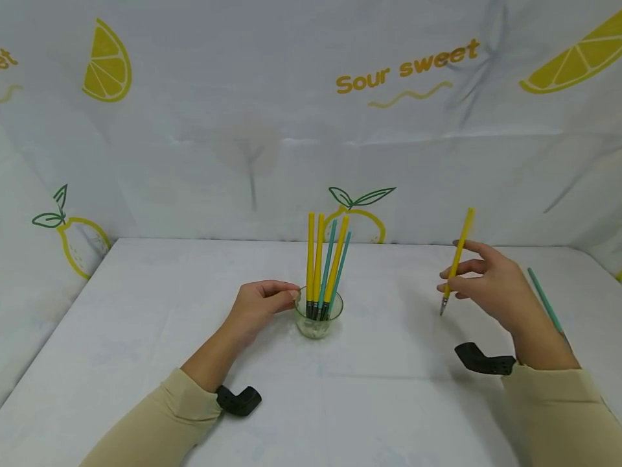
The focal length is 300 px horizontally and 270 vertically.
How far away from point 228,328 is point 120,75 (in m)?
0.42

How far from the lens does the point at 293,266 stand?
23.47 inches

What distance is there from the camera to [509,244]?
656 millimetres

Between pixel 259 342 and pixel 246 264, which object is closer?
pixel 259 342

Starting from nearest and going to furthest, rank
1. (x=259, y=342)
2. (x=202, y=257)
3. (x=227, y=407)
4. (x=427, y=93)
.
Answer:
1. (x=227, y=407)
2. (x=427, y=93)
3. (x=259, y=342)
4. (x=202, y=257)

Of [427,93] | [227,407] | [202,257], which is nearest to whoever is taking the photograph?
[227,407]

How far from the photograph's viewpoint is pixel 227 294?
20.67 inches

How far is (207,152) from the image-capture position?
488 millimetres

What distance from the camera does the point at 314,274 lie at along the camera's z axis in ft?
1.57

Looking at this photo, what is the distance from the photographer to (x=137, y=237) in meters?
0.64

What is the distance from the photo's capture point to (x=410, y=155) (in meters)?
0.51

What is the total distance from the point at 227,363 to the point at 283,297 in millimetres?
127

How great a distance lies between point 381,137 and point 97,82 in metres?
0.42

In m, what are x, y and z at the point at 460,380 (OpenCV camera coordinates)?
(0.205, 0.228, 0.461)

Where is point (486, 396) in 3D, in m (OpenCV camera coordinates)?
(0.229, 0.241, 0.444)

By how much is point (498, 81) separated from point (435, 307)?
1.248 feet

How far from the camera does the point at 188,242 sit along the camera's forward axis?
2.102 ft

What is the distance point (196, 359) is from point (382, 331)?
0.30 m

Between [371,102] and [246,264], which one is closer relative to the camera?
[371,102]

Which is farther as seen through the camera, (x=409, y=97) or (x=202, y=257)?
(x=202, y=257)

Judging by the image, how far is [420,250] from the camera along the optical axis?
0.66 m

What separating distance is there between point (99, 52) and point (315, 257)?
0.43 m

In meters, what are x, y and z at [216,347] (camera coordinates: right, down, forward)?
(-0.125, 0.166, 0.384)
